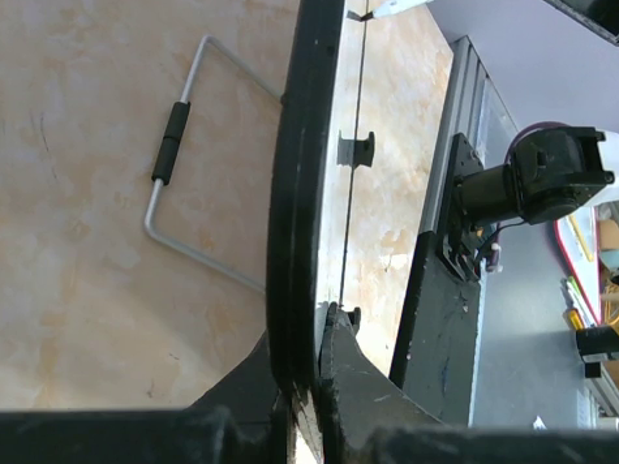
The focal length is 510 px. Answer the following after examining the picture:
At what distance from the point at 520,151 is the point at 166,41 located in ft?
1.219

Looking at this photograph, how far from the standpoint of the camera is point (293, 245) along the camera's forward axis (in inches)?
2.79

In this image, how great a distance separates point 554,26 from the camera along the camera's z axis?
732 millimetres

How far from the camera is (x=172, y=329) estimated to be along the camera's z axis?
0.270 m

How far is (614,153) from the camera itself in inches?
19.78

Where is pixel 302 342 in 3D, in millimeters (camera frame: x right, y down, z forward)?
(-1, 17, 76)

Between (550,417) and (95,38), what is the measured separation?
0.296 metres

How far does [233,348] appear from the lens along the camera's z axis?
30.0 centimetres

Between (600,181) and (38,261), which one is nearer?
(38,261)

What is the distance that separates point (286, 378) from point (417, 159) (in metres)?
0.499

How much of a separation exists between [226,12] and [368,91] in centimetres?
18.4

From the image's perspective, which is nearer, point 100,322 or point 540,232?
point 100,322

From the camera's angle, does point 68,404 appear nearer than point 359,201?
Yes

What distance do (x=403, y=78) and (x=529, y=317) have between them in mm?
371

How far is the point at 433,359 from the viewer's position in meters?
0.472

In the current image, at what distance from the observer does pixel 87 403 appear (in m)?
0.226

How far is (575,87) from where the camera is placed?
0.796 m

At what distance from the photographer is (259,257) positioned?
13.16 inches

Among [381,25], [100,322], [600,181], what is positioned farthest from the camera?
[381,25]

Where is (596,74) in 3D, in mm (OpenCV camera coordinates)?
(430, -235, 774)

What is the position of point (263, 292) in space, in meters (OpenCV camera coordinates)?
(-0.030, 0.040, 0.329)

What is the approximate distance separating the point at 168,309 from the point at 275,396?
20.2 cm

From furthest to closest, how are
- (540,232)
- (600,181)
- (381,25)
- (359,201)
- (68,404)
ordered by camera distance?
(540,232) → (381,25) → (600,181) → (359,201) → (68,404)
